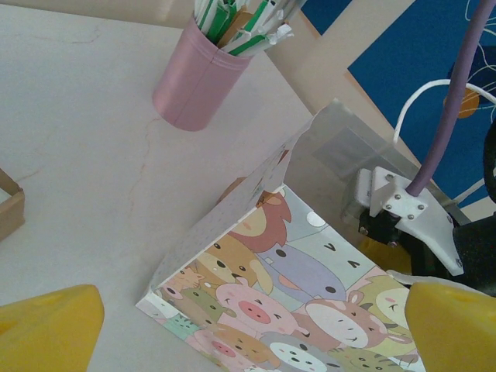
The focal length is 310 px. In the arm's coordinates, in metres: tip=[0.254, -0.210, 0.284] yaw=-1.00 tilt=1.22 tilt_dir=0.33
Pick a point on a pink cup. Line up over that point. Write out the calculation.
Pink cup: at (200, 75)
Spot straight below the gripper: below the image
Gap right in the image ≈ 0.013 m
Gap up in the image ≈ 0.355 m
Image right, in the arm's axes = (cos(yaw), sin(yaw)) = (cos(-1.00), sin(-1.00)) = (0.540, -0.841)
Image up, in the arm's axes = (-sin(yaw), cos(yaw)) = (0.841, 0.540)
Move = gap right * image right + gap up * image up = 0.013 * (0.540, -0.841) + 0.355 * (0.841, 0.540) = (0.306, 0.181) m
Target = tip + move = (0.254, -0.210) + (0.306, 0.181) = (0.560, -0.029) m
Distance to move = sqrt(0.306^2 + 0.181^2) = 0.356 m
Lined up before the move (within 0.02 m)? 0.356 >= 0.02, so no
